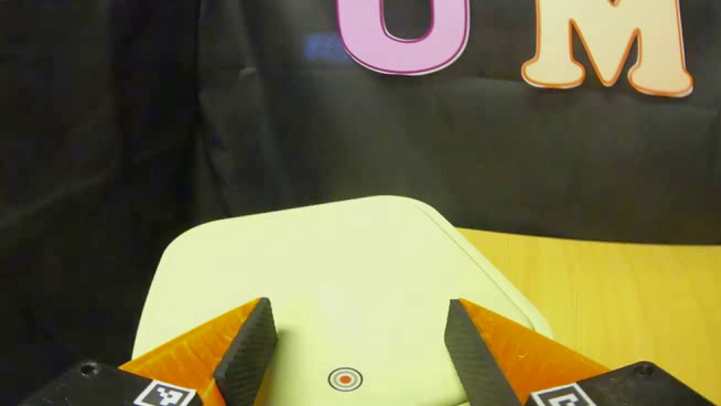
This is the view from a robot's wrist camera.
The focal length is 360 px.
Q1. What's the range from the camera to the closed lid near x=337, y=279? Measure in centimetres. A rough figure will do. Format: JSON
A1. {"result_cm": 20}

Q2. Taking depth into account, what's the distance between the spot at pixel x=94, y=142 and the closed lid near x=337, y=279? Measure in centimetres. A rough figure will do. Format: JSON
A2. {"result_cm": 58}

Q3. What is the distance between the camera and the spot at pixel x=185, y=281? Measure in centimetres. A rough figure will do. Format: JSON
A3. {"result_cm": 19}

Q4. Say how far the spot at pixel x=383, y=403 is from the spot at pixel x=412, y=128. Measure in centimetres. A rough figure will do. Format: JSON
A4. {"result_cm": 56}

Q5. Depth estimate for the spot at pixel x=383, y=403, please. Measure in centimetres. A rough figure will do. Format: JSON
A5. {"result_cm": 12}

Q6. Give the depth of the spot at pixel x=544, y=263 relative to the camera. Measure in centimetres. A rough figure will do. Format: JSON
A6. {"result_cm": 62}

